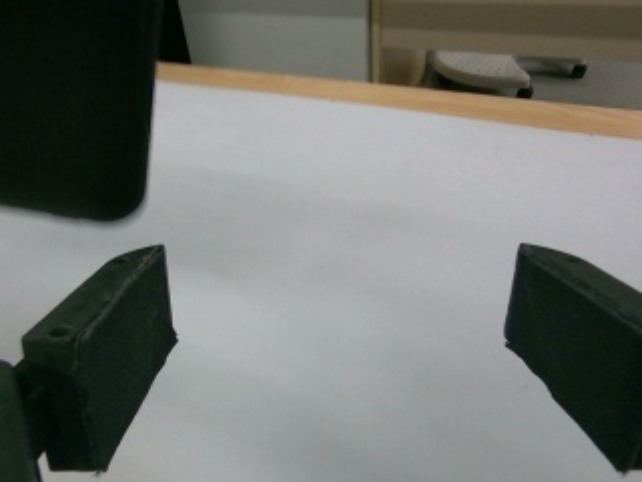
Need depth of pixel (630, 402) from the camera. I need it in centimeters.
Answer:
About 7.1 cm.
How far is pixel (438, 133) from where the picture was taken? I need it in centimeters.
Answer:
About 32.9 cm.
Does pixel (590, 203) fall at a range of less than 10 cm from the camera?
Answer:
No.
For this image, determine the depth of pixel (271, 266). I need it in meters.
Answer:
About 0.235 m.
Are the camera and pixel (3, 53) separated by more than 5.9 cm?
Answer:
Yes.
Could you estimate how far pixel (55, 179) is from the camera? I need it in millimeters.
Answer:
About 123 mm.
